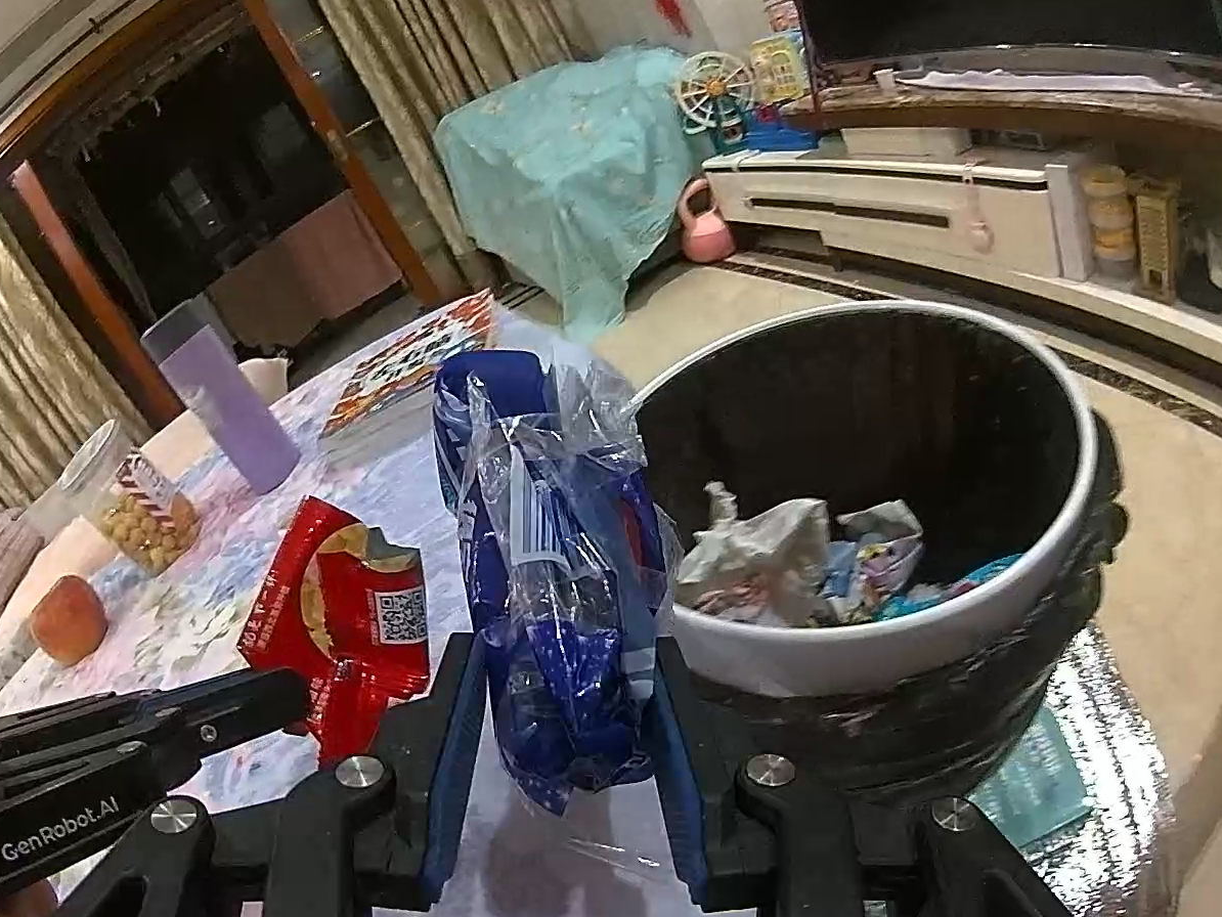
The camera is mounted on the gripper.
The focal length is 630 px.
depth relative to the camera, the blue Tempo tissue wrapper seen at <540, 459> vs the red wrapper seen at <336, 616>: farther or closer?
closer

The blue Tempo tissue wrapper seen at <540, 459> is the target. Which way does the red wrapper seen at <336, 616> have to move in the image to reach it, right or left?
right

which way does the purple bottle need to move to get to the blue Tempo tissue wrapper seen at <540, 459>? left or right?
right

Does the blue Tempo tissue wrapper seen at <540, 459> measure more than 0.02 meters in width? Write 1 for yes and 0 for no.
1

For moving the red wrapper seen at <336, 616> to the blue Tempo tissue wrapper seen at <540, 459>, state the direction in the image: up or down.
up

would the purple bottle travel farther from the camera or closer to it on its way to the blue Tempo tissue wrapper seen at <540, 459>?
closer

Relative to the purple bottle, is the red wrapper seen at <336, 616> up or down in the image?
down

